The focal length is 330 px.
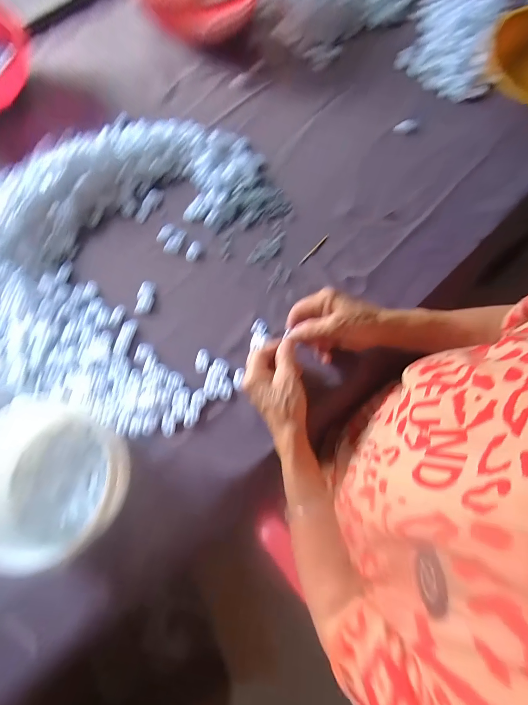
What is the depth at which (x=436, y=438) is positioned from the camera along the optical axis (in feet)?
0.845

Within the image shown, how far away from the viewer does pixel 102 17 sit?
59.8 cm

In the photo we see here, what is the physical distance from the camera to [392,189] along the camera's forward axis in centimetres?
50.8

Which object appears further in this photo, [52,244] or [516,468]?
[52,244]

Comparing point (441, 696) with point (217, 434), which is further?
point (217, 434)

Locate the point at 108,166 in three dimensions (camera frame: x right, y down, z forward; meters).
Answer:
(-0.241, -0.287, 0.507)

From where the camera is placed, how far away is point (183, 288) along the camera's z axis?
0.484m

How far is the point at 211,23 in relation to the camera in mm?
538

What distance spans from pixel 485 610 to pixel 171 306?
44.4cm

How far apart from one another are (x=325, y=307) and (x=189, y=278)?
215 mm

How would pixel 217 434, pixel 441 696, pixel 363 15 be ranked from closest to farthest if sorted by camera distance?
1. pixel 441 696
2. pixel 217 434
3. pixel 363 15

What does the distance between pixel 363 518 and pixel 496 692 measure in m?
0.124

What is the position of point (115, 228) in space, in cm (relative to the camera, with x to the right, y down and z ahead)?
(-24.0, -19.8, 52.5)

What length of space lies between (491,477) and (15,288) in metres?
0.581

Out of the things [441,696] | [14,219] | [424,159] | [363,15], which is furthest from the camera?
[363,15]

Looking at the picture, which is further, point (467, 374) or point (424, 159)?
point (424, 159)

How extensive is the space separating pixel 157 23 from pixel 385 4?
1.362ft

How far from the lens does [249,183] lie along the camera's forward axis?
1.702 ft

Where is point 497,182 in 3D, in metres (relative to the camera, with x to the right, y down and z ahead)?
(0.345, -0.250, 0.497)

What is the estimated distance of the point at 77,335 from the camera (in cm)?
45.3

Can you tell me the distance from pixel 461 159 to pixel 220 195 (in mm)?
386

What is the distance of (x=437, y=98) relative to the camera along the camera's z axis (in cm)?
56.2

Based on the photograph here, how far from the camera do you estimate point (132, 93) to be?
0.632 meters
